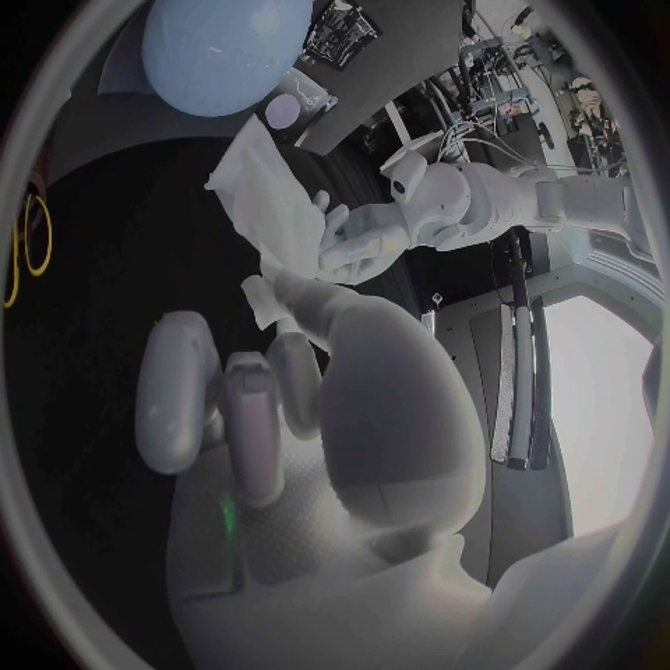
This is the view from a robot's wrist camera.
**Question:** Out of point (399, 275) and point (211, 272), which is closer in?
**Answer:** I'd say point (211, 272).

**Question:** Okay, point (492, 348) versus point (432, 268): which one's closer to the camera?
**Answer:** Looks like point (492, 348).

**Question:** Checking: how far is point (457, 307) from my camera right now? Report lengths in meters. No need to be exact.
**Answer:** Close to 2.5 meters.

**Question:** What is the distance between point (399, 275) and point (457, 307), measured point to point? Report lengths in meters. No need to be exact.
**Answer:** 1.1 meters or so.

**Question:** Report the depth value at point (212, 247). Report lengths in meters. No need to be exact.
**Answer:** That's 0.5 meters.

